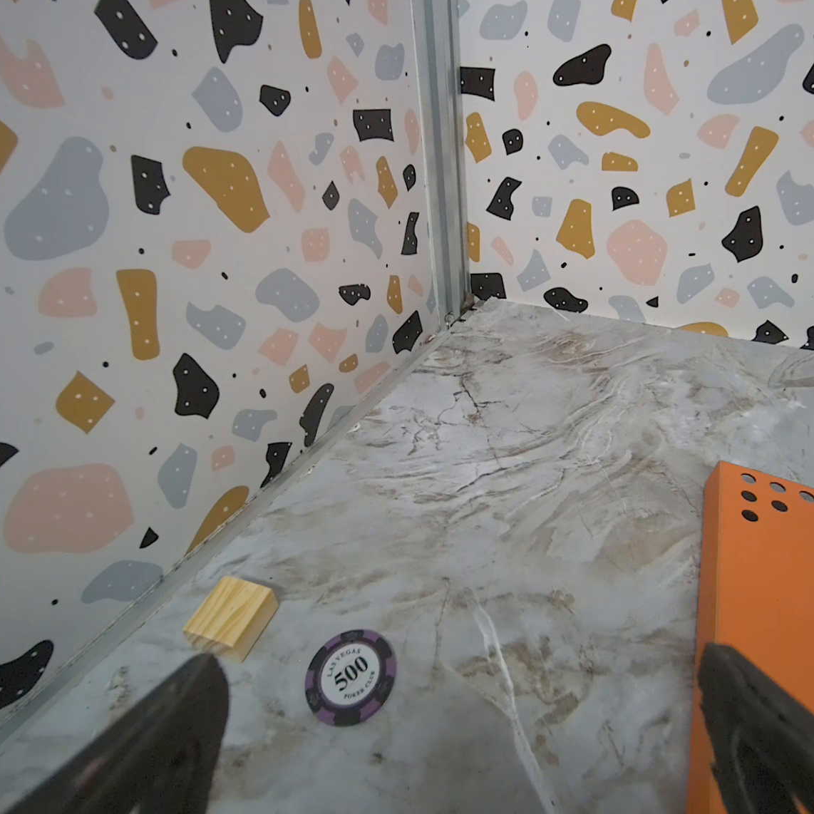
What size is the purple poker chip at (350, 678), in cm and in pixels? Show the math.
True size ≈ 3.9 cm
Opposite edges: (322, 647), (379, 709)
Size in pixels = √((379 - 322)² + (709 - 647)²) = 84 px
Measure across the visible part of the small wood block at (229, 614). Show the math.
True size ≈ 3.2 cm
Opposite edges: (206, 599), (260, 635)
Size in pixels = √((260 - 206)² + (635 - 599)²) = 65 px
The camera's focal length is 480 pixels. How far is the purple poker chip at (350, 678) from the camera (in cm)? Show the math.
Depth = focal length × true size / size in pixels = 480 × 3.9 / 84 = 22.3 cm
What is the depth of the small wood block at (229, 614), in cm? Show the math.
Depth = focal length × true size / size in pixels = 480 × 3.2 / 65 = 23.6 cm
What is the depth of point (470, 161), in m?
0.506
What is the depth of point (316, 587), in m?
0.255
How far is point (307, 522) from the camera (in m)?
0.292
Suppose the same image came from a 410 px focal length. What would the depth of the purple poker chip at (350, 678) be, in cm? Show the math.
Depth = focal length × true size / size in pixels = 410 × 3.9 / 84 = 19.0 cm
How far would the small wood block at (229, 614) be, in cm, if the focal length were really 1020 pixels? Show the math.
Depth = focal length × true size / size in pixels = 1020 × 3.2 / 65 = 50.2 cm
